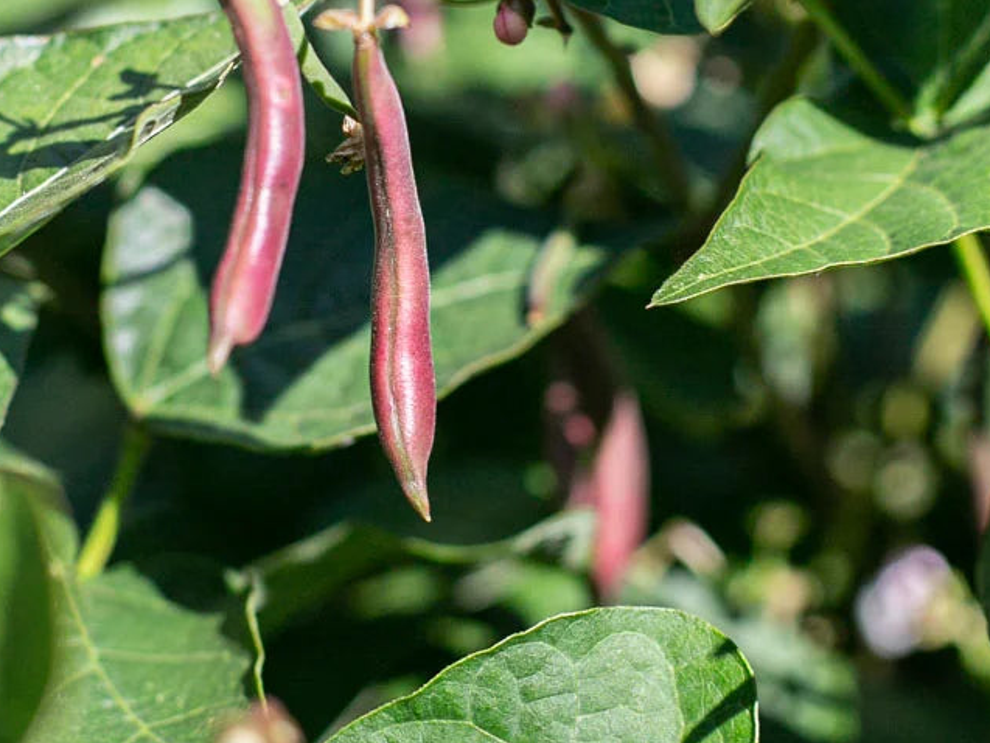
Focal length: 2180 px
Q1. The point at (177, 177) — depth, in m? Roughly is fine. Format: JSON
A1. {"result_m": 0.58}

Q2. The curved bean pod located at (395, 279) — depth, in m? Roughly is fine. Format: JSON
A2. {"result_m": 0.43}

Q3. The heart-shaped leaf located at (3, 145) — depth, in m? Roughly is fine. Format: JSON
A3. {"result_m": 0.48}

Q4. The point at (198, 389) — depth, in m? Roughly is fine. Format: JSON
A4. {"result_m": 0.55}

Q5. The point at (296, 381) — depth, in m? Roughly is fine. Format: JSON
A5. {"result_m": 0.54}

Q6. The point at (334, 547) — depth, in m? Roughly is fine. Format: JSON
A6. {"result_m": 0.53}

